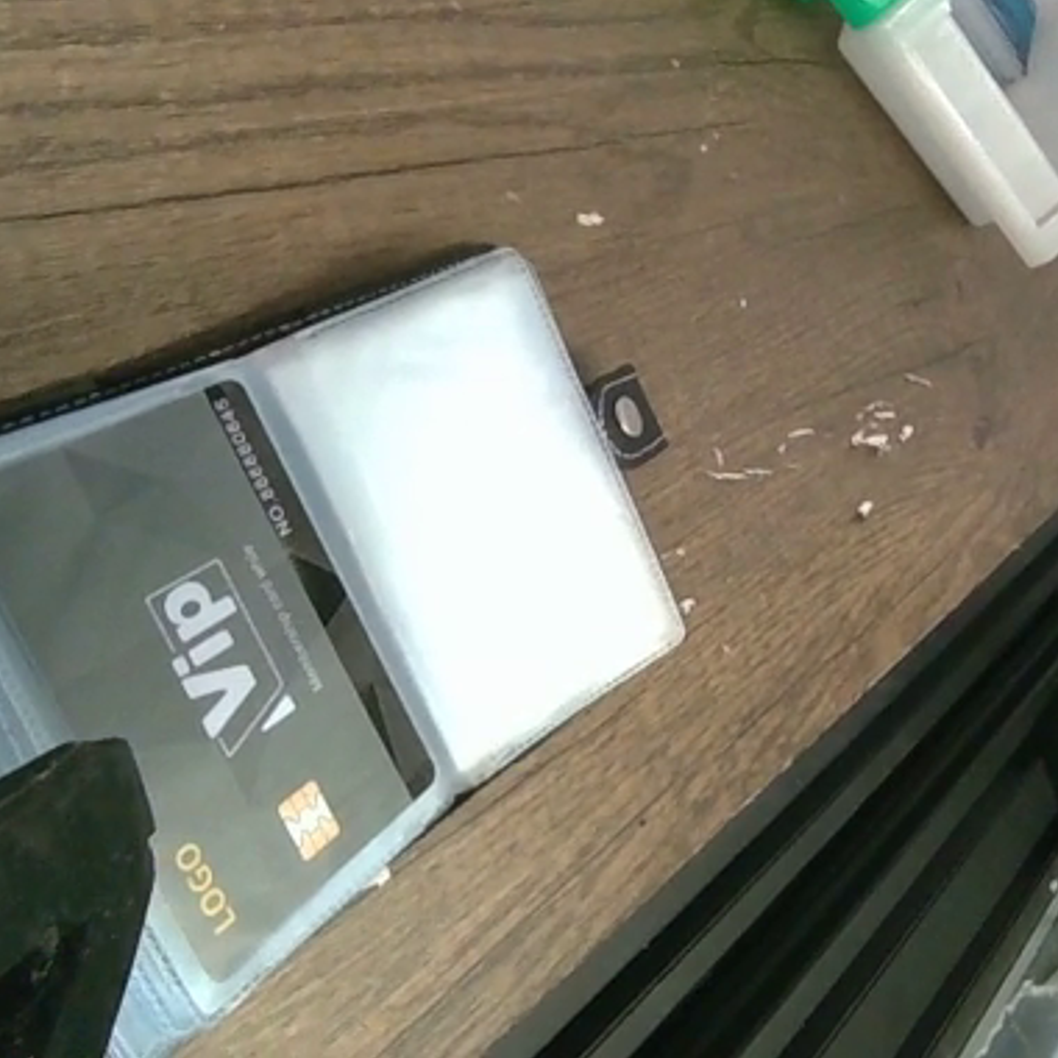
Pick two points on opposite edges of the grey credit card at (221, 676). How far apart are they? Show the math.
Physical size ≈ 8.5 cm
Edge pixels: (86, 436), (331, 873)
Apparent size = √((331 - 86)² + (873 - 436)²) = 501 px
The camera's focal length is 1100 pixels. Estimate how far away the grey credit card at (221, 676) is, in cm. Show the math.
Depth = focal length × physical size / apparent size = 1100 × 8.5 / 501 = 18.7 cm
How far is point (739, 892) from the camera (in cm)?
27.5
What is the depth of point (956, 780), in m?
0.348
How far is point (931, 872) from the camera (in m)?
0.326
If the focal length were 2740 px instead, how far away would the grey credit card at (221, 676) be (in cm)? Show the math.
Depth = focal length × physical size / apparent size = 2740 × 8.5 / 501 = 46.5 cm
